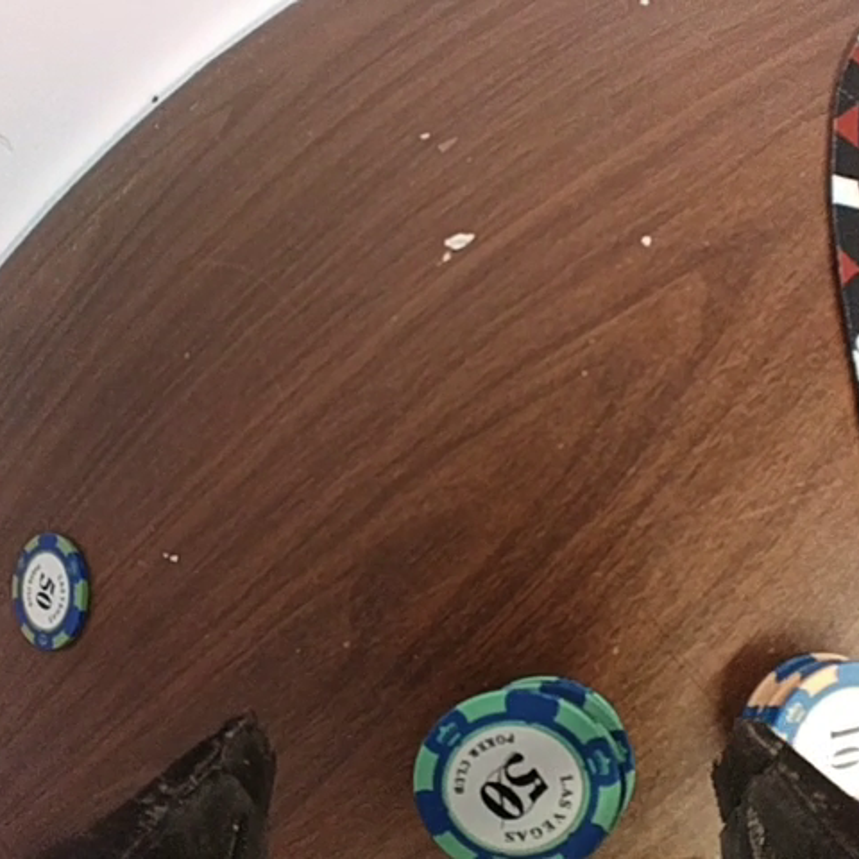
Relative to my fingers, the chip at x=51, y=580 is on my left.
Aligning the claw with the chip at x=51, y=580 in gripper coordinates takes 149 mm left and 22 mm down.
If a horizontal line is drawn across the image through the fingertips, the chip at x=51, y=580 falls above it.
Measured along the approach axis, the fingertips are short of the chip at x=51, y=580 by 67 mm.
